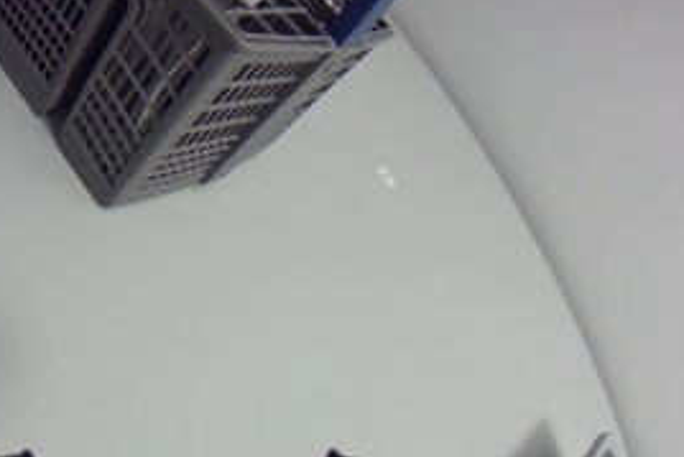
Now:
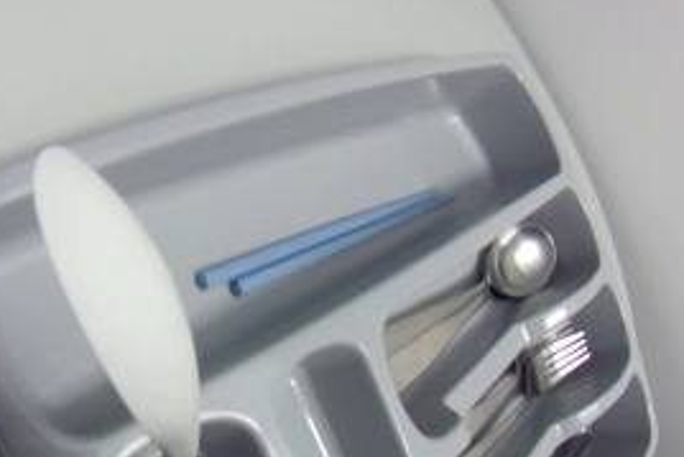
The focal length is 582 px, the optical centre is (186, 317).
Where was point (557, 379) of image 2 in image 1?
out of view
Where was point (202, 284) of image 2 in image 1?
out of view
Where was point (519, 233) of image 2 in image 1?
out of view
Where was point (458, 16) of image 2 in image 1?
[555, 354]
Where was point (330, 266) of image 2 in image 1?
out of view
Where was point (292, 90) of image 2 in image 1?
out of view
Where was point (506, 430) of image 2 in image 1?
out of view
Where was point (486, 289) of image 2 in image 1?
out of view
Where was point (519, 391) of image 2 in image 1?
out of view
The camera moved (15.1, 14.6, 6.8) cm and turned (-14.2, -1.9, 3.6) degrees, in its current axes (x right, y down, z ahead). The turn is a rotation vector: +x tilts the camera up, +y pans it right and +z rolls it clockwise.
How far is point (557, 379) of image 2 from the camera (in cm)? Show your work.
Same point in image 1: out of view, so can't triangulate
Depth by eye ≈ 31.8 cm
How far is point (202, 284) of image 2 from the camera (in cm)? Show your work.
Same point in image 1: out of view, so can't triangulate
Depth by eye ≈ 22.2 cm
